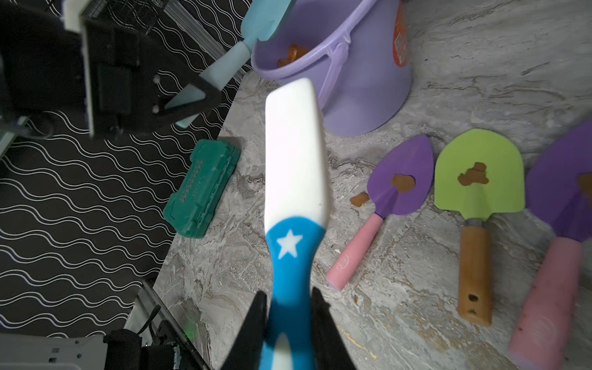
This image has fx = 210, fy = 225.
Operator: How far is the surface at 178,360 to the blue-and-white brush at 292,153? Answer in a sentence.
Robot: It's about 48.6 cm.
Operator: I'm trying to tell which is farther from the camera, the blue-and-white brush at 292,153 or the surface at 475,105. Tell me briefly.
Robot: The surface at 475,105, I'd say.
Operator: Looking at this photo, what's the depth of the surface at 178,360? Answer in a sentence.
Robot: The surface at 178,360 sits about 40.2 cm away.
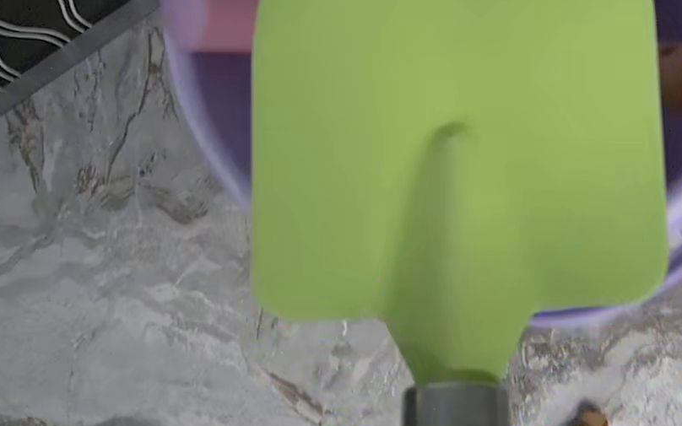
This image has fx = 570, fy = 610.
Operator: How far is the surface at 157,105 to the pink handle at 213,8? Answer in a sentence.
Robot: It's about 27.9 cm.
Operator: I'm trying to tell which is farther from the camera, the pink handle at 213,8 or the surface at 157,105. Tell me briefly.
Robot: The surface at 157,105, I'd say.
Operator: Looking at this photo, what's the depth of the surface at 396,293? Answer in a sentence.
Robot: The surface at 396,293 sits about 10.0 cm away.
